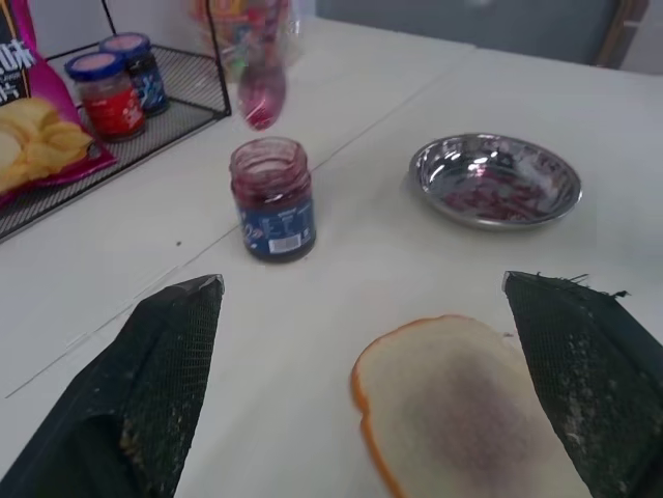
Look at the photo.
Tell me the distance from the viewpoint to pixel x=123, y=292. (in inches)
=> Depth: 12.3 in.
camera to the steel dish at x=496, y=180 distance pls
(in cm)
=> 37.5 cm or so.
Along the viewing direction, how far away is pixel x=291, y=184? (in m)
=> The camera is 0.289 m from pixel x=291, y=184.
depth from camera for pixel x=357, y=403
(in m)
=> That's 0.234 m.
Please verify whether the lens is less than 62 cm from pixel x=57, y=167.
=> yes
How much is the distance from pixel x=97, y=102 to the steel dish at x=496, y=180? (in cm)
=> Around 42.9 cm, point to point.
